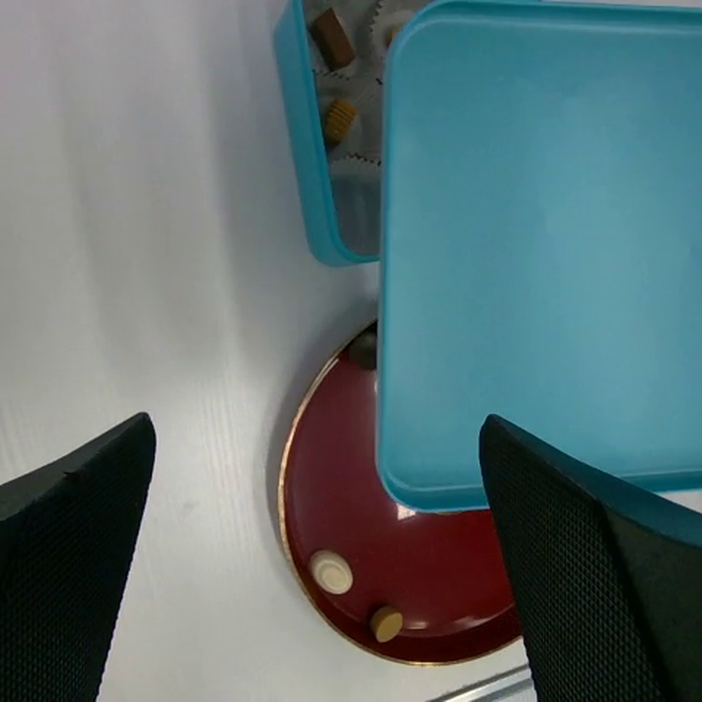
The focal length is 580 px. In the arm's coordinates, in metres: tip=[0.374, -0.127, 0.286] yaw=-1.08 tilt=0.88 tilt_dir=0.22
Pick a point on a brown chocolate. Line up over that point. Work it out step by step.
Brown chocolate: pixel (329, 35)
Where the gripper would land: (204, 365)
Offset right in the image ≈ 0.084 m
Offset up in the image ≈ 0.229 m
Image right, in the arm's axes = (cos(yaw), sin(yaw)) = (cos(-1.08), sin(-1.08)) = (0.471, -0.882)
Image up, in the arm's axes = (-sin(yaw), cos(yaw)) = (0.882, 0.471)
Move = offset right × image right + offset up × image up = 0.084 × (0.471, -0.882) + 0.229 × (0.882, 0.471) = (0.242, 0.034) m
Target = tip + move = (0.374, -0.127) + (0.242, 0.034) = (0.616, -0.093) m
Length of the move = √(0.242² + 0.034²) = 0.244 m
Lined up to begin with (within 0.02 m)? 0.244 ≥ 0.02, so no
